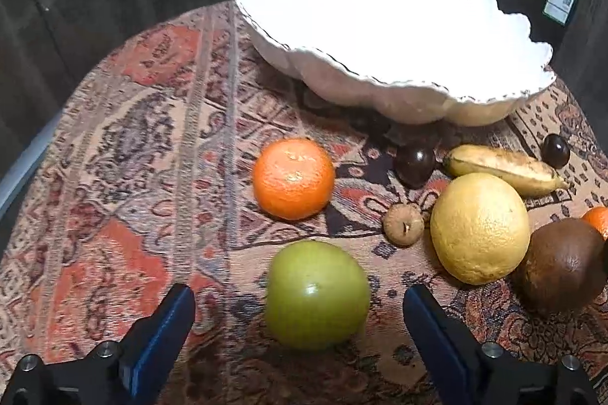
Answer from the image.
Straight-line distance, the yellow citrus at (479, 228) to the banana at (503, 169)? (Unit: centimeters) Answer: About 7.6 cm
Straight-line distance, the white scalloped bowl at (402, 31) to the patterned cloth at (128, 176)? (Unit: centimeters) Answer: About 30.0 cm
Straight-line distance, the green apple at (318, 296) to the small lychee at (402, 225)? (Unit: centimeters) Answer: About 6.7 cm
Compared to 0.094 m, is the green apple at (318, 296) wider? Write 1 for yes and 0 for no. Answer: 0
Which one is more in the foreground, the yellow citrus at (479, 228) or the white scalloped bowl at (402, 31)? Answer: The yellow citrus
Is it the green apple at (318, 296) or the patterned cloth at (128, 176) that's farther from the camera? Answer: The patterned cloth
